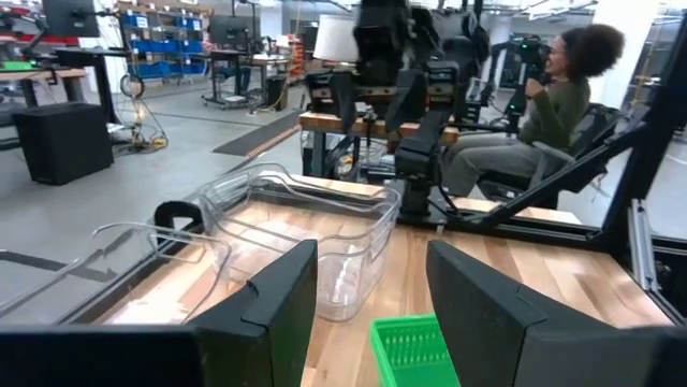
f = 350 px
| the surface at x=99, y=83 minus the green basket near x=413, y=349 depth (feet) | 9.7 |
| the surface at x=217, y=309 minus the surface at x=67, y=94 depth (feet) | -9.6 |
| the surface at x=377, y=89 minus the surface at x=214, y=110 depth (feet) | -15.6 |
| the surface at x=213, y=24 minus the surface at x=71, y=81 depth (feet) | 5.8 |
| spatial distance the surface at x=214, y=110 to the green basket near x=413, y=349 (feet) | 17.9 |
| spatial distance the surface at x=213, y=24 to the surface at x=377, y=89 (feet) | 17.0 |
